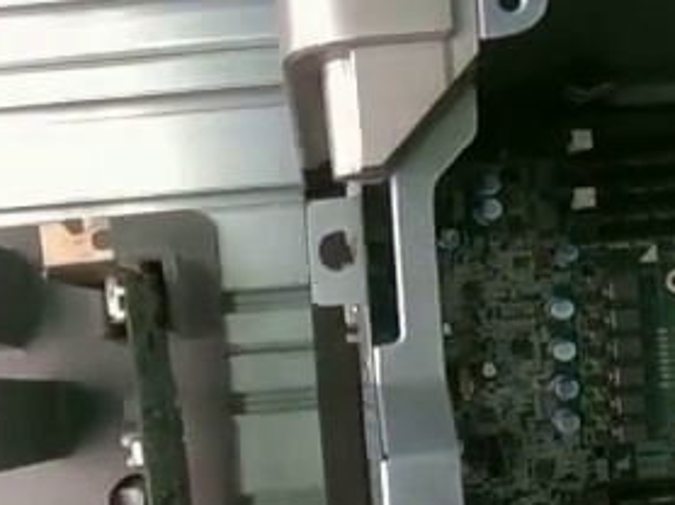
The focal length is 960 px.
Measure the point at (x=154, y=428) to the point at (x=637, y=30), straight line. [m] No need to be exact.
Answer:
A straight line from the point at (x=154, y=428) to the point at (x=637, y=30) would be 0.19 m long.
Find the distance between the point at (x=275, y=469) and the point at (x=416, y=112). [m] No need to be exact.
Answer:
From the point at (x=275, y=469) to the point at (x=416, y=112) it is 0.19 m.
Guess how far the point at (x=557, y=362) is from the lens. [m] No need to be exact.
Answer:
The point at (x=557, y=362) sits 0.35 m from the camera.
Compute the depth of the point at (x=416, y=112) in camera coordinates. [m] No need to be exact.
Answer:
By my estimate, the point at (x=416, y=112) is 0.21 m from the camera.
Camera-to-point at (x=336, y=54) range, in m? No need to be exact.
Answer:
The point at (x=336, y=54) sits 0.22 m from the camera.
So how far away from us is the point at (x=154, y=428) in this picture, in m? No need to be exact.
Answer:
The camera's distance to the point at (x=154, y=428) comes out to 0.29 m.
